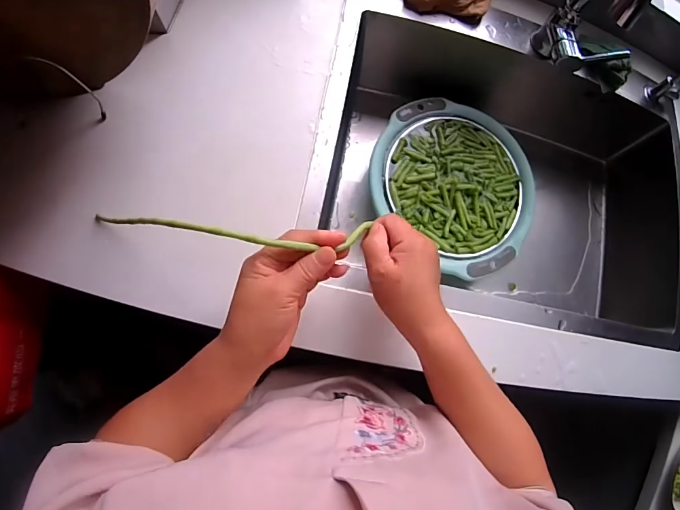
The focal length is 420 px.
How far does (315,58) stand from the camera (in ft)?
1.584

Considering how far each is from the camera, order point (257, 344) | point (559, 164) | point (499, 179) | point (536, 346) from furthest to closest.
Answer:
1. point (559, 164)
2. point (499, 179)
3. point (536, 346)
4. point (257, 344)

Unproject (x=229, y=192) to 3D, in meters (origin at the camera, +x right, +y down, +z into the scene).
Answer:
(-0.123, -0.071, 0.453)

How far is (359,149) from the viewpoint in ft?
2.250

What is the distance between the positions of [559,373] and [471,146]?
0.354m

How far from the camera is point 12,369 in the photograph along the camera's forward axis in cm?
45.1

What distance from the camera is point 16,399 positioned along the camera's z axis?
471mm

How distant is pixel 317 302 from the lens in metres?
0.444

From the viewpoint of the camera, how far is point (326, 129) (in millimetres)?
470

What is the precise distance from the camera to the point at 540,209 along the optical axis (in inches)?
28.02

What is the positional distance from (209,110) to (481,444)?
46.3cm

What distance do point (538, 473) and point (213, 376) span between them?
0.310m

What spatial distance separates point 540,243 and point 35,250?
794mm

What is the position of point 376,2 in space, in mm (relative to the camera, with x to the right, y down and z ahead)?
(59, -352, 507)

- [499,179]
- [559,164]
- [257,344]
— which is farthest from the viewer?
[559,164]

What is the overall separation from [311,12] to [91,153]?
0.343 metres

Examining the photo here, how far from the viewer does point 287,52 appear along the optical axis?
0.481 m

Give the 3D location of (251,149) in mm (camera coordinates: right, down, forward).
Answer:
(-101, -121, 463)

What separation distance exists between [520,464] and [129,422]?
0.356 metres

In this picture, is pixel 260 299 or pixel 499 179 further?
pixel 499 179

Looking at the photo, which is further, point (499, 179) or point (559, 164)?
point (559, 164)

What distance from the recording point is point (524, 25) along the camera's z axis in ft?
1.710
